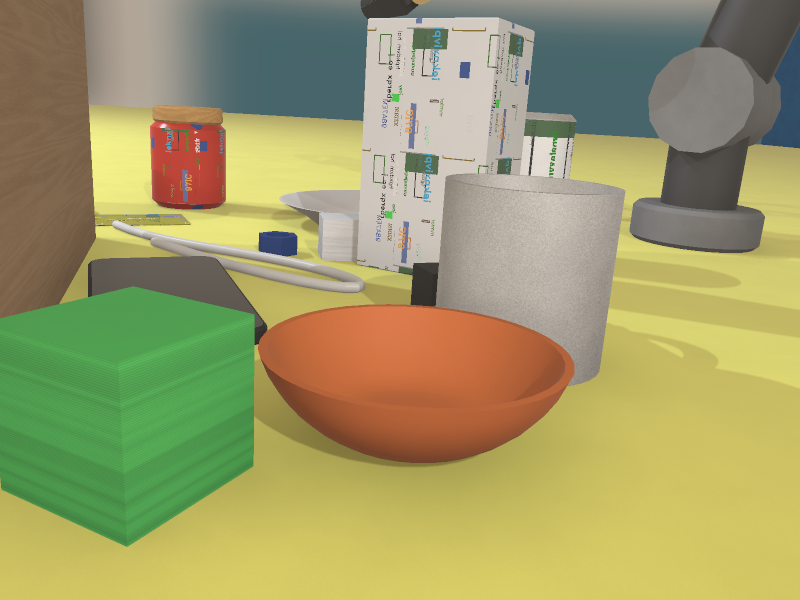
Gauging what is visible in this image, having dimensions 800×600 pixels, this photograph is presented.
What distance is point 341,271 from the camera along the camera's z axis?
44.2cm

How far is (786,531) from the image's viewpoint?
0.197 metres

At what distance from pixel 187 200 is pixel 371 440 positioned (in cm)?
53.0

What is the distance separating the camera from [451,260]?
0.976 feet

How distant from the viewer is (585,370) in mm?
298

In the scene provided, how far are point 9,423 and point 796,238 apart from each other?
0.767 m

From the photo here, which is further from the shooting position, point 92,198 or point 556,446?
point 92,198

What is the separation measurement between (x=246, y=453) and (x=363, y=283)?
0.219 m

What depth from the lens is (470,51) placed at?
16.49 inches

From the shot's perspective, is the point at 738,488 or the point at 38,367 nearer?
the point at 38,367

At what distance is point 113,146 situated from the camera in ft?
4.494

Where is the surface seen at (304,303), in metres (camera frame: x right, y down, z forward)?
(-0.053, 0.002, 0.390)

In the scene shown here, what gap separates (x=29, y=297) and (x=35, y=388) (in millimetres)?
132

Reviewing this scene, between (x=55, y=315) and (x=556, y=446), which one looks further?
(x=556, y=446)

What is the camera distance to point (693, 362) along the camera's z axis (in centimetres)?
33.3

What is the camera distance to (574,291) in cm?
28.2

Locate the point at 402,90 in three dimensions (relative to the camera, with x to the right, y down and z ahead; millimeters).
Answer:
(2, -133, 446)
